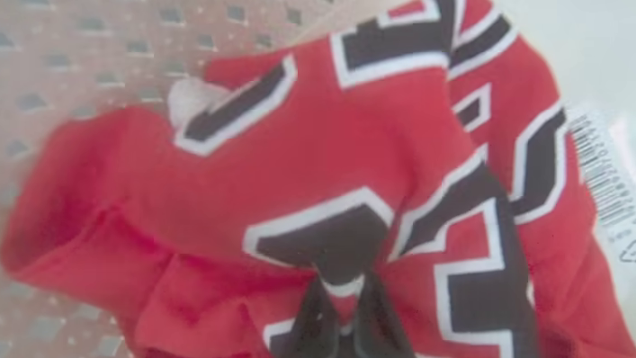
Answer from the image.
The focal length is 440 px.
depth from camera for pixel (72, 85)
Use m. Just the number.
0.158

Tell me how far into the scene pixel (28, 66) sits, measured from the camera. Use m. Just the number.
0.141

depth of pixel (598, 176)
Use m. Just the number.
0.163

Measure pixel (598, 176) to pixel (92, 349), straight line. Use m. Just the number.
0.201

